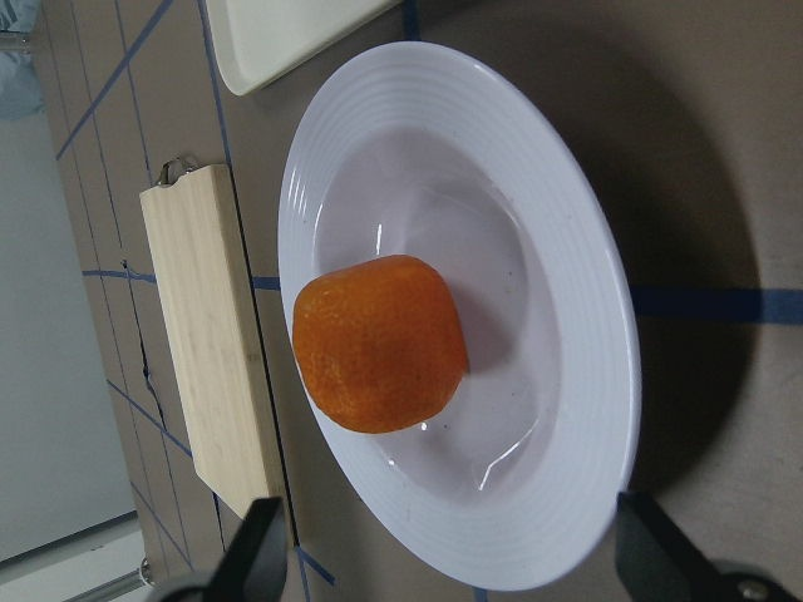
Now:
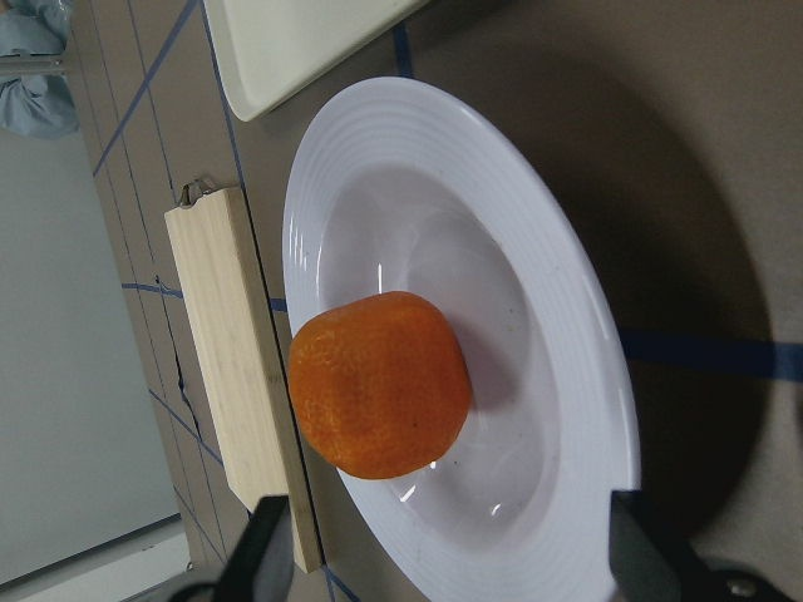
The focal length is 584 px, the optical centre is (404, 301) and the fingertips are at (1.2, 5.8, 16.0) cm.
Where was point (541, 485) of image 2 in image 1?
[535, 438]
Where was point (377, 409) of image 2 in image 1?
[382, 361]
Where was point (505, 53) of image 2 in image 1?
[515, 24]
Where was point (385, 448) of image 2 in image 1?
[388, 400]
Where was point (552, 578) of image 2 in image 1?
[547, 521]
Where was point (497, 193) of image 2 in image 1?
[512, 150]
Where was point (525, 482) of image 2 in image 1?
[517, 437]
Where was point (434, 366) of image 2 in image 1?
[437, 323]
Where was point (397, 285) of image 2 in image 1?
[396, 250]
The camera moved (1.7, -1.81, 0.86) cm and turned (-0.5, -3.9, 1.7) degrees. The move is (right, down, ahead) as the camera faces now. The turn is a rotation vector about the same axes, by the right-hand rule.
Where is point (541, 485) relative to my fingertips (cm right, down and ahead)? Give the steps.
Same point in image 1: (535, 438)
Lens distortion: small
Without the rotation = (535, 438) rotated by (0.5, 3.9, -1.7) degrees = (581, 430)
Shift in y = 430 − 485 = -55 px
Pixels from centre = 430 − 301 = 129 px
Depth = (focal length × move down − pixels from centre × move ahead) ÷ shift = (584 × (-1.81) − 129 × 0.86) ÷ (-55) = (-1057.04 − 110.94) ÷ (-55) = -1167.98 ÷ (-55) = 21.2 cm
Right of the camera = (x − centre x) × depth ÷ focal length = (541 − 404) × 21.2 ÷ 584 = 5.0 cm
Down from the camera = (y − centre y) × depth ÷ focal length = (485 − 301) × 21.2 ÷ 584 = 6.7 cm
Offset = (right, down, depth) − fingertips = (5.0, 6.7, 21.2) − (1.2, 5.8, 16.0) = (3.8, 0.9, 5.2) cm
Is that point where the fingertips would close? no
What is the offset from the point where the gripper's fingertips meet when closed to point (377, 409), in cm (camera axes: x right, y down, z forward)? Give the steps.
Same point in image 1: (382, 361)
Lens distortion: small
Without the rotation = (382, 361) rotated by (0.5, 3.9, -1.7) degrees = (423, 356)
Shift in y = 356 − 409 = -53 px
Pixels from centre = 356 − 301 = 55 px
Depth = (focal length × move down − pixels from centre × move ahead) ÷ shift = (584 × (-1.81) − 55 × 0.86) ÷ (-53) = (-1057.04 − 47.3) ÷ (-53) = -1104.34 ÷ (-53) = 20.8 cm
Right of the camera = (x − centre x) × depth ÷ focal length = (377 − 404) × 20.8 ÷ 584 = -1.0 cm
Down from the camera = (y − centre y) × depth ÷ focal length = (409 − 301) × 20.8 ÷ 584 = 3.8 cm
Offset = (right, down, depth) − fingertips = (-1.0, 3.8, 20.8) − (1.2, 5.8, 16.0) = (-2.2, -2.0, 4.8) cm
Is that point where the fingertips would close? no
